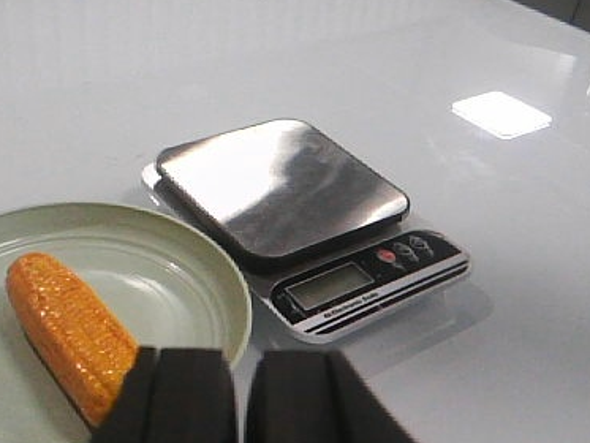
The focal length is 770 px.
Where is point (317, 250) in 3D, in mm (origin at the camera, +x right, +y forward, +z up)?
(14, 483, -18)

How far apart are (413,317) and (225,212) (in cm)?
13.5

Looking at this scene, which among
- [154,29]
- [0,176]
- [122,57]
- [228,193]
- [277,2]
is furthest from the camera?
[277,2]

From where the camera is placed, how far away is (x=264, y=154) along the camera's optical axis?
1.832ft

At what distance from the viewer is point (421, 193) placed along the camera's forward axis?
0.612m

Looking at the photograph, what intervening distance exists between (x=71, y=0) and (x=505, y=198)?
52.7 cm

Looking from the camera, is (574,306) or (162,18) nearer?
(574,306)

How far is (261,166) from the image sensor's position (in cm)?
54.4

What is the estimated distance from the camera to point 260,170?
54.0cm

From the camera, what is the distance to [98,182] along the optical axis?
569 mm

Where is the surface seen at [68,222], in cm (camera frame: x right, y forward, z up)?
(-14.7, 49.5, -0.1)

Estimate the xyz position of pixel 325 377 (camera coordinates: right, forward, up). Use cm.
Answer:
(0.4, 10.5, -2.1)

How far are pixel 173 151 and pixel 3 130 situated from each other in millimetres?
165

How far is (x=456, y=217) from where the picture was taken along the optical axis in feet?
1.933

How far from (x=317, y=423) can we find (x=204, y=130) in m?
0.571

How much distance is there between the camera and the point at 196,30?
82.4 centimetres

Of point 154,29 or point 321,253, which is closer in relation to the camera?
point 321,253

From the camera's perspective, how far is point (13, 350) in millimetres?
414

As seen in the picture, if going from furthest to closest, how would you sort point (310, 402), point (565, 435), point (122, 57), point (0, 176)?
point (122, 57) > point (0, 176) > point (565, 435) > point (310, 402)

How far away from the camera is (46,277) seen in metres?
0.411

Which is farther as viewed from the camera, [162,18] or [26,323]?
[162,18]

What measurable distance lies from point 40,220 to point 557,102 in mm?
521

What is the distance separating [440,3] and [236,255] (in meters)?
0.623
